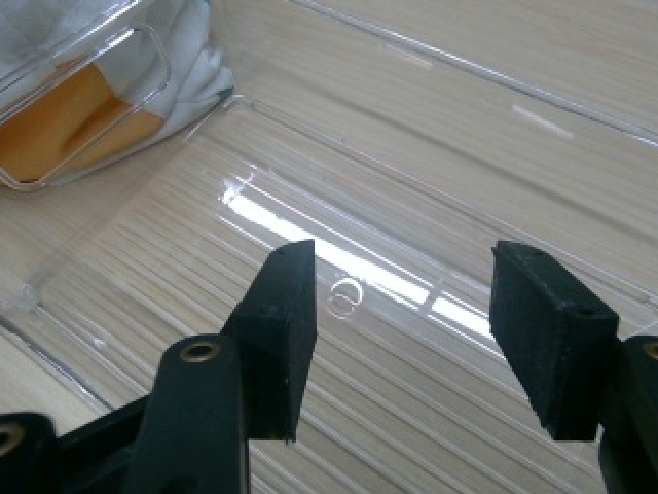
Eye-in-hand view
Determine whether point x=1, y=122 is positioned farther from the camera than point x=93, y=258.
No.

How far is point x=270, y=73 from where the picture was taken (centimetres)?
28 cm.

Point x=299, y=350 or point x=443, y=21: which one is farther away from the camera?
Point x=443, y=21.

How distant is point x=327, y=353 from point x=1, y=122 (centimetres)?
16 cm.

